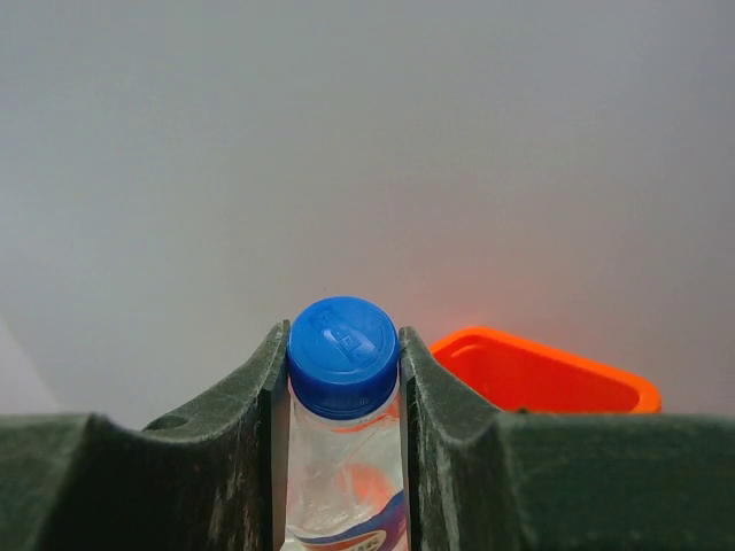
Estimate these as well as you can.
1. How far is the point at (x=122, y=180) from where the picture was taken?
64.4cm.
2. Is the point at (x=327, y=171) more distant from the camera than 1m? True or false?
False.
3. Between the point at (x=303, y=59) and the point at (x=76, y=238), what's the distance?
45.1cm.
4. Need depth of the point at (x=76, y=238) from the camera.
69.3cm.
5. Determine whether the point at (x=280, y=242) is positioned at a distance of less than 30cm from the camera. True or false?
False.
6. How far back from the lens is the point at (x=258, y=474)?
8.6cm.
